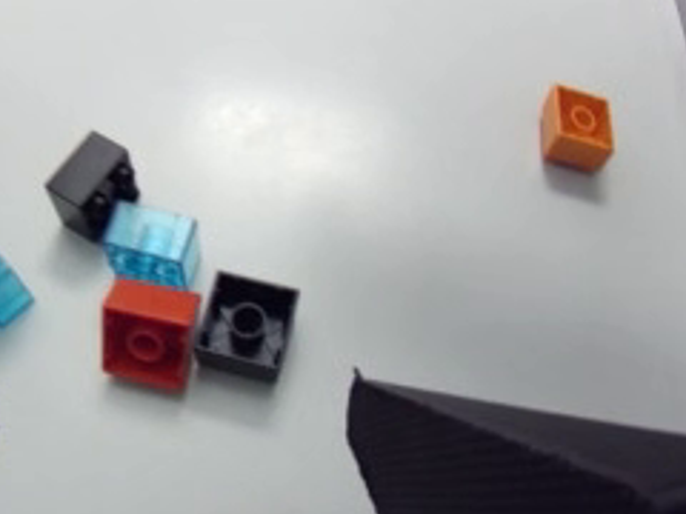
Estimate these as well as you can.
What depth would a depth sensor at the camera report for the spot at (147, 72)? Around 29.6 centimeters.
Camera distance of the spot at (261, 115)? Depth: 29.4 centimeters.
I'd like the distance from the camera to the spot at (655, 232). Roughly 30.2 centimeters from the viewpoint.
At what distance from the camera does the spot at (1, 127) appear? Looks like 27.2 centimeters.
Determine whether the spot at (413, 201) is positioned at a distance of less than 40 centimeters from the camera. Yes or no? Yes
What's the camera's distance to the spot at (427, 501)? I'd estimate 8.5 centimeters.
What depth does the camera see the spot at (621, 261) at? Close to 29.2 centimeters.
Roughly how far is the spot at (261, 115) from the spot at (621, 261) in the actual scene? Around 18.5 centimeters, point to point.
